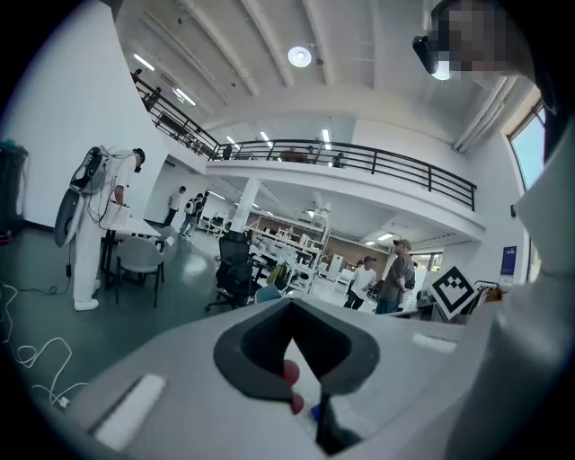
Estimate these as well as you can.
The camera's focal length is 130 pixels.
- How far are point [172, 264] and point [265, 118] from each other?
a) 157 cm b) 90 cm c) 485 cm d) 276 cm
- c) 485 cm
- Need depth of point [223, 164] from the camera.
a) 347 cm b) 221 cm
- a) 347 cm
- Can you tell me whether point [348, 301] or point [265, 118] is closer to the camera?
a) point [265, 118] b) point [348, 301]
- b) point [348, 301]
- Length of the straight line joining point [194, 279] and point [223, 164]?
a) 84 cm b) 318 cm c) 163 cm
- b) 318 cm
